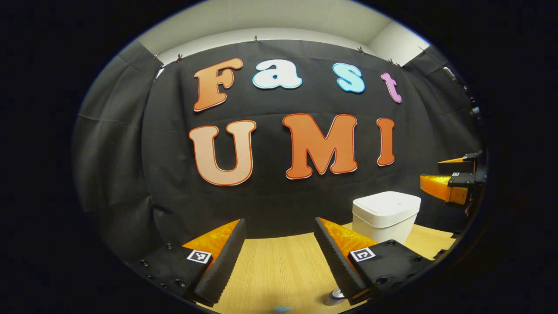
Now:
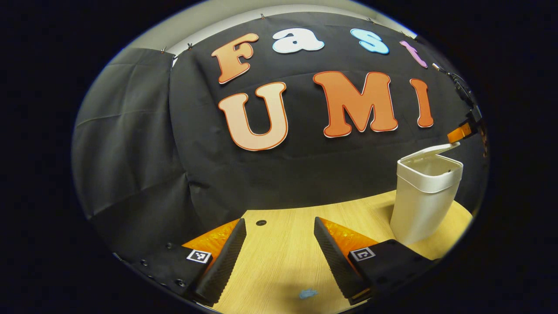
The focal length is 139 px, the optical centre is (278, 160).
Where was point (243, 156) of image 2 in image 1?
[207, 188]
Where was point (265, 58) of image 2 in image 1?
[243, 91]
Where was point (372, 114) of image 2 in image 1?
[333, 157]
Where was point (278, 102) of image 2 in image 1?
[246, 141]
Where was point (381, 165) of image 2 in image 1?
[337, 203]
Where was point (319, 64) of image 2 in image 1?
[292, 104]
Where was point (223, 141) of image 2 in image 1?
[189, 170]
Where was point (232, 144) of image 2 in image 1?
[197, 175]
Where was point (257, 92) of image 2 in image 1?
[228, 128]
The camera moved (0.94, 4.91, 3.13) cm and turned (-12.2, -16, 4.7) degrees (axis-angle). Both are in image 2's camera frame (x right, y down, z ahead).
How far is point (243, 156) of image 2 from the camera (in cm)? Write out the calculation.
Match in image 1: (207, 188)
Lens distortion: too large to triangulate
Estimated depth ≈ 52.7 cm
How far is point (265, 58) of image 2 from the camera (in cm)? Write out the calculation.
Match in image 1: (243, 91)
Lens distortion: too large to triangulate
Estimated depth ≈ 40.9 cm
